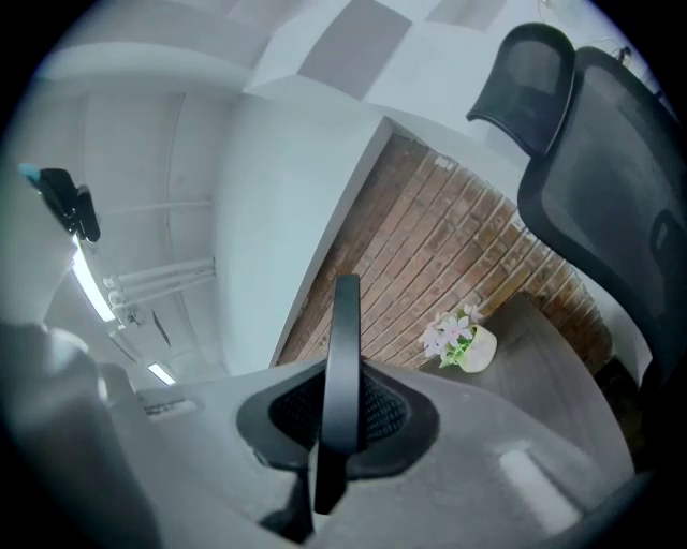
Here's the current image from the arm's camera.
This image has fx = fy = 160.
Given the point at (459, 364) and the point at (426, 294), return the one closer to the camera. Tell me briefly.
The point at (459, 364) is nearer the lens.
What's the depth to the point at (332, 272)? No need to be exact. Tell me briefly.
About 819 mm.
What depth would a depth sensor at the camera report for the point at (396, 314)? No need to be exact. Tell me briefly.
About 664 mm from the camera.
